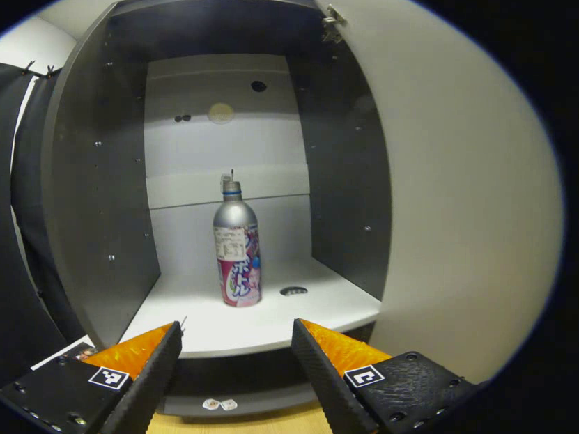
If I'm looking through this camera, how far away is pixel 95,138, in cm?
17.6 cm.
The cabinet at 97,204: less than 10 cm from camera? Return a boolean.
False
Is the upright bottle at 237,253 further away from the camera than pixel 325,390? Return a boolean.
True
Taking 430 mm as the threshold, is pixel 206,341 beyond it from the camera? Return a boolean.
False
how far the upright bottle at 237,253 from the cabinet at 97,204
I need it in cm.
19.1 cm.
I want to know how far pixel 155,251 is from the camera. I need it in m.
0.387 m.
